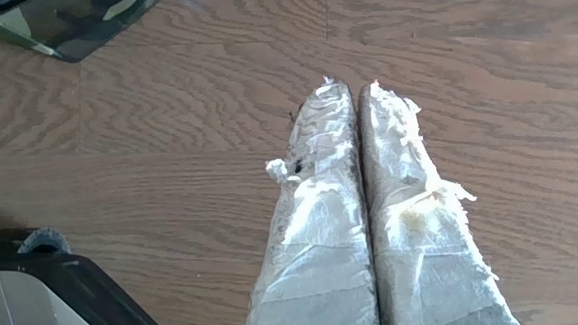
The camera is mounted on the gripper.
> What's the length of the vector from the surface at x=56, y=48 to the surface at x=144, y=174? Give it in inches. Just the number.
6.8
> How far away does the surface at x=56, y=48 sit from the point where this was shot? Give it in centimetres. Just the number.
59.7
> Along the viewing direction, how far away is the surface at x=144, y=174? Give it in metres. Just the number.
0.641
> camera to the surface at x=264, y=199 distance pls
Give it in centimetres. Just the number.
62.7
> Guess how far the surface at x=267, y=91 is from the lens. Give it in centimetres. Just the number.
63.2
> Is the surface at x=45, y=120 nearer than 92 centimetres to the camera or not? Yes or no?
Yes.
